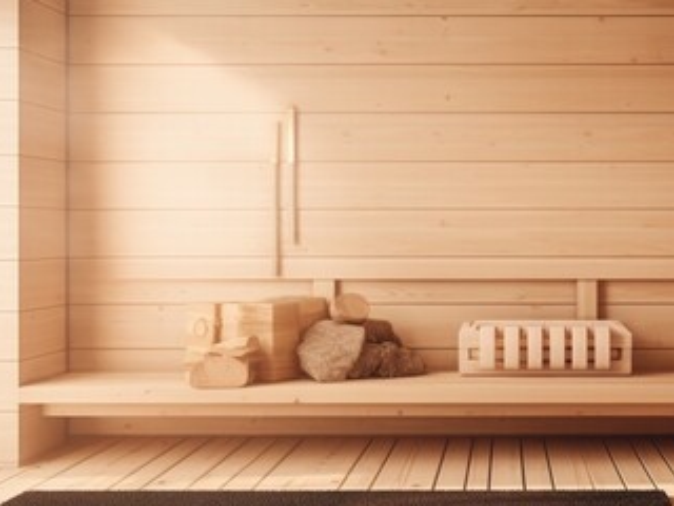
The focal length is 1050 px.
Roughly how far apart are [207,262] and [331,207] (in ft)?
1.94

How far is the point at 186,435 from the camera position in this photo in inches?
188

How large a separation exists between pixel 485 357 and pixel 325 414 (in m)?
0.66

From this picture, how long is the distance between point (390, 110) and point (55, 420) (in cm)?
194

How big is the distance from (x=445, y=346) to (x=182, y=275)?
118 cm

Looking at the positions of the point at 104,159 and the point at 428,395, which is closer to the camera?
the point at 428,395

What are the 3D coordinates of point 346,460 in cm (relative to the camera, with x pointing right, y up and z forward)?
(4, -83, 423)

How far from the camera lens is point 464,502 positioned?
11.3ft

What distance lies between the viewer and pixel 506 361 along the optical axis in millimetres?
4126

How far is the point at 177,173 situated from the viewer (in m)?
4.70

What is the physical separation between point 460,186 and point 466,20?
2.36ft

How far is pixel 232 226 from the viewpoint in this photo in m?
4.67

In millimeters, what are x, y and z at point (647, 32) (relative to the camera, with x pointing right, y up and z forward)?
(1333, 952, 4397)

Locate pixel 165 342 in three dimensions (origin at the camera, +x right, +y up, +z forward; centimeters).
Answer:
(-74, -39, 474)

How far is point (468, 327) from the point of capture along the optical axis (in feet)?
13.9

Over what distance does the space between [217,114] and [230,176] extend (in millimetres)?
270

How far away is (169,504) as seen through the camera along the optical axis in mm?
3586

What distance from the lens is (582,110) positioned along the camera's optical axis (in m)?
4.44

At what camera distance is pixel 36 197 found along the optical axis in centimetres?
449
